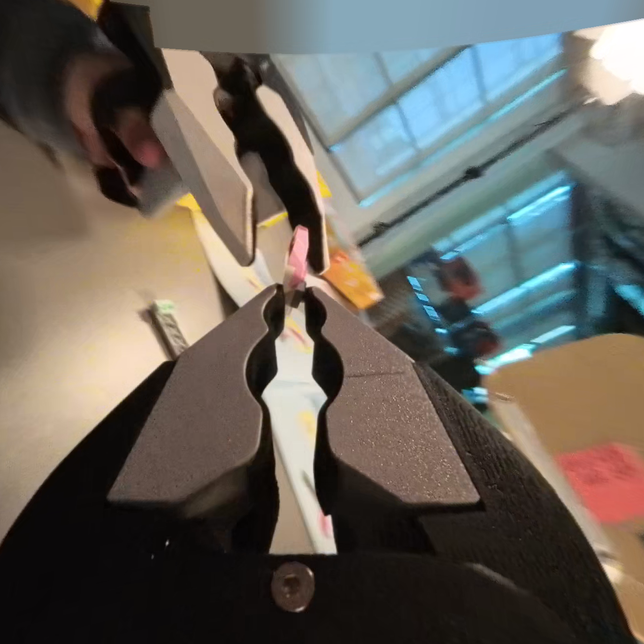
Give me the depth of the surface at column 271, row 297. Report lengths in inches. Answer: 4.8 in.
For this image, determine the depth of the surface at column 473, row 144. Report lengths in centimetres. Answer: 369.1 cm.
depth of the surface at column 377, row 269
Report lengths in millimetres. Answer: 4110 mm.
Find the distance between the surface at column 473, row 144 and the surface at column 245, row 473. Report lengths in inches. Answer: 167.3 in.
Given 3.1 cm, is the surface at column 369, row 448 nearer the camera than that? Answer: No.
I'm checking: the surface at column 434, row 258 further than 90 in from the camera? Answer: Yes.
